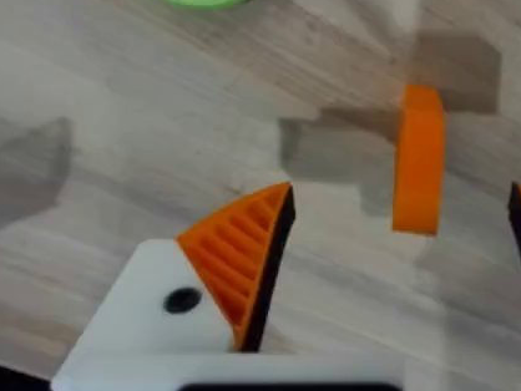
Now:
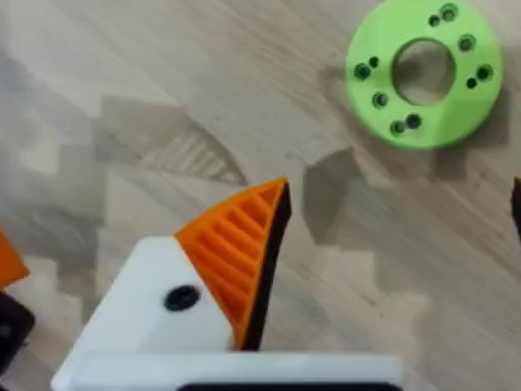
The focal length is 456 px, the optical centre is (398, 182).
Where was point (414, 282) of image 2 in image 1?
[274, 163]
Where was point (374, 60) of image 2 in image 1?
out of view
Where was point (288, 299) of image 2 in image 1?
[150, 206]
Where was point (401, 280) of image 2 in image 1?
[261, 164]
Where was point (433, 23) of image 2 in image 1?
out of view
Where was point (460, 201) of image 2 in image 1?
[296, 64]
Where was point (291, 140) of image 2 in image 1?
[77, 27]
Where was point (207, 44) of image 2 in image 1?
out of view
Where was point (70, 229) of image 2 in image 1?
out of view
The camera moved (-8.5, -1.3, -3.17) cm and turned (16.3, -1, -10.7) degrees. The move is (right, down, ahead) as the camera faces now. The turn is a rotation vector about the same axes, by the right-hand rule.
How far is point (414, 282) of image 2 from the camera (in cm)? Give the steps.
Same point in image 1: (274, 163)
Lens distortion: small
Corrected for the turn = (274, 163) rotated by (-16.3, 1, 10.7) degrees = (273, 271)
Shift in x = 273 - 414 = -141 px
Pixels from centre = 273 - 398 = -125 px
Depth = (focal length * move right - pixels from centre * move ahead) / shift = (456 * (-8.5) - (-125) * (-3.17)) / (-141) = (-3876 - 396.25) / (-141) = -4272.25 / (-141) = 30.3 cm
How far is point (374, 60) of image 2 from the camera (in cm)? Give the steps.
Same point in image 1: out of view, so can't triangulate
Estimated depth ≈ 26.5 cm
